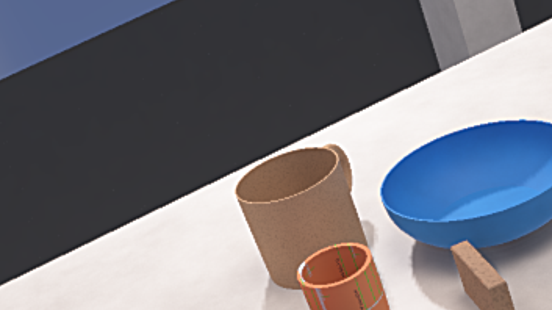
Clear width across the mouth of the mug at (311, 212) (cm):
8.4
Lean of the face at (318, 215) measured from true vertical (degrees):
1
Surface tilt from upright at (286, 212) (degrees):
0
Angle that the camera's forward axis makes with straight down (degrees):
68
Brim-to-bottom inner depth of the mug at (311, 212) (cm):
7.5
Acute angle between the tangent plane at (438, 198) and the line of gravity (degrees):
58
